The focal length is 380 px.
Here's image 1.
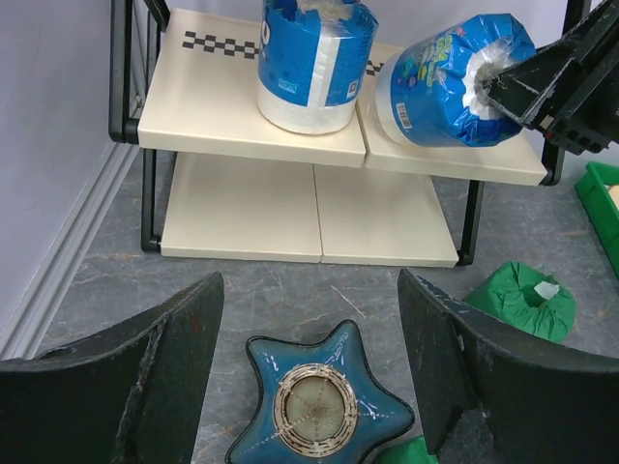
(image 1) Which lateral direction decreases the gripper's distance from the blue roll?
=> right
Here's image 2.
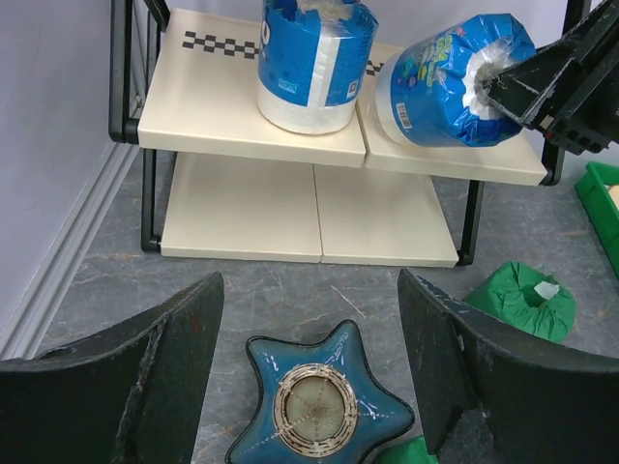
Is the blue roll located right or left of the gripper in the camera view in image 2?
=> right
